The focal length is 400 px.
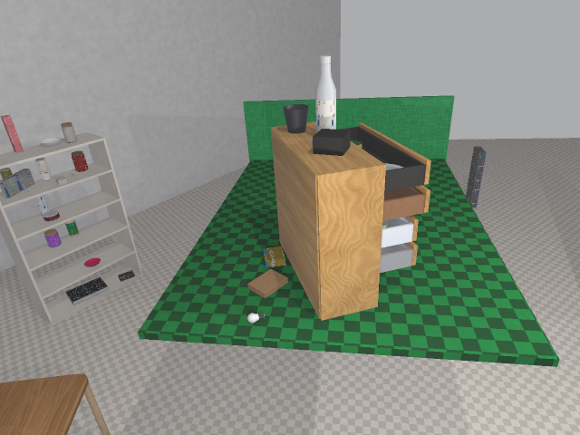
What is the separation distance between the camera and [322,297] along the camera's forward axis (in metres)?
1.123

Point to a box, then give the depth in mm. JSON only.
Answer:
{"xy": [274, 256], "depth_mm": 1422}

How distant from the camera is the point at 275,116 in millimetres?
2291

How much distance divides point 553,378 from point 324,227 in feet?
5.662

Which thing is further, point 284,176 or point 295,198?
point 284,176

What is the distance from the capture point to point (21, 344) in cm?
239.1

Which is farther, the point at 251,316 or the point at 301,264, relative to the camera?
the point at 301,264

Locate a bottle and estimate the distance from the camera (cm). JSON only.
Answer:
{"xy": [325, 97], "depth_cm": 114.4}

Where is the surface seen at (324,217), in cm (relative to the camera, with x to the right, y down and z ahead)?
(8.8, -0.1, 100.7)

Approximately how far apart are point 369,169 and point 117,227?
7.373 ft

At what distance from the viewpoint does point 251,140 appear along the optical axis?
2380 millimetres

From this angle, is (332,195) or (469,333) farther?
(469,333)

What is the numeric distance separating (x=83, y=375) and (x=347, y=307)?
1.119 m

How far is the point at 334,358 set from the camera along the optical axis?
216.4 centimetres

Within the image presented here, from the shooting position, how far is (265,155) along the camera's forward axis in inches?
94.93

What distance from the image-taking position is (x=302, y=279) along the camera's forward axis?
1295 millimetres

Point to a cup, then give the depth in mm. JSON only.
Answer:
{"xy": [295, 118], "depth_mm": 1244}

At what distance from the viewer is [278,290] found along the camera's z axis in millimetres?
1296

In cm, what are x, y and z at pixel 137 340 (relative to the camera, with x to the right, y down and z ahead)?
(-90.6, 72.9, 237.0)

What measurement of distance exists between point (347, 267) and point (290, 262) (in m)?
0.367
